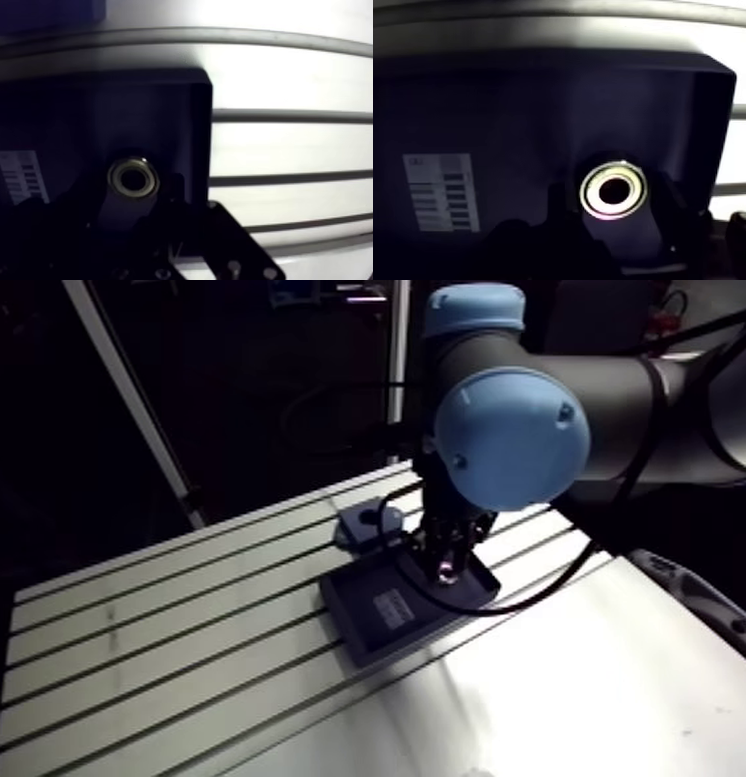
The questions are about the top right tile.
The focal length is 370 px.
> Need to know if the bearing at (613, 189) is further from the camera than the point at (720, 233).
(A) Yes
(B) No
A
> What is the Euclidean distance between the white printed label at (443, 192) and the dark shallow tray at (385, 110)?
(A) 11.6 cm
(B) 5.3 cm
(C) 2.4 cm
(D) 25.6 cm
B
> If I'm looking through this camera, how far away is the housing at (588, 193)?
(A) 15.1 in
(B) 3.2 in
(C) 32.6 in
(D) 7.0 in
D
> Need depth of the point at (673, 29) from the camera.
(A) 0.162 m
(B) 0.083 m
A
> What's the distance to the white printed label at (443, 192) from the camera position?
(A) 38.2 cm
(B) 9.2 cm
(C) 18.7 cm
C
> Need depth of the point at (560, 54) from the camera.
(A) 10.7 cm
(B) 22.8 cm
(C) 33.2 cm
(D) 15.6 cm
D
